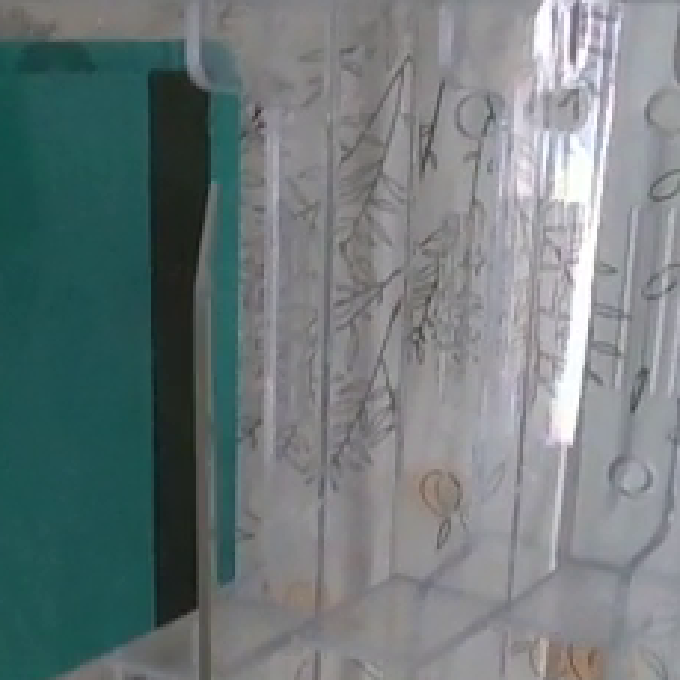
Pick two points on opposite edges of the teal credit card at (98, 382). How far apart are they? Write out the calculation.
Real span ≈ 8.8 cm
Opposite edges: (75, 43), (116, 644)
Apparent span = sqrt((116 - 75)^2 + (644 - 43)^2) = 602 px
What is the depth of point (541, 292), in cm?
20.2
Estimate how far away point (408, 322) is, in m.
0.217
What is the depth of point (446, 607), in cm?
22.9
